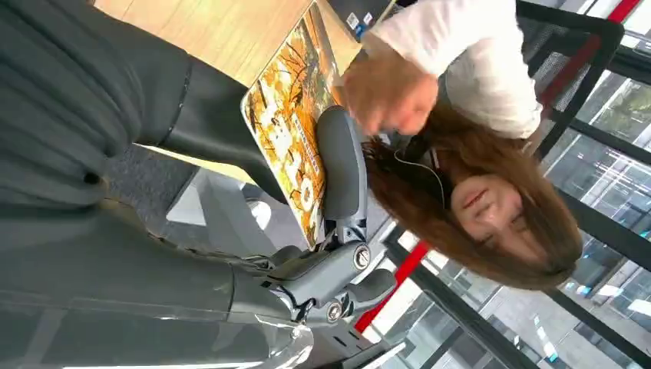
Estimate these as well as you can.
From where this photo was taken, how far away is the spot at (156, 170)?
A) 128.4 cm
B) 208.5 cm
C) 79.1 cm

A) 128.4 cm

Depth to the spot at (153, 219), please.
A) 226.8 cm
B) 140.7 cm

B) 140.7 cm

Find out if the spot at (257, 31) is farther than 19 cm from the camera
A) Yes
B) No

A) Yes

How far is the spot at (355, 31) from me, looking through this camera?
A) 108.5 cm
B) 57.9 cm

B) 57.9 cm

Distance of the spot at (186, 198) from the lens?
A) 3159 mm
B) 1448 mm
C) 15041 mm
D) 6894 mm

B) 1448 mm

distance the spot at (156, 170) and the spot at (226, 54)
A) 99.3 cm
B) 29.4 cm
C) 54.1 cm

A) 99.3 cm

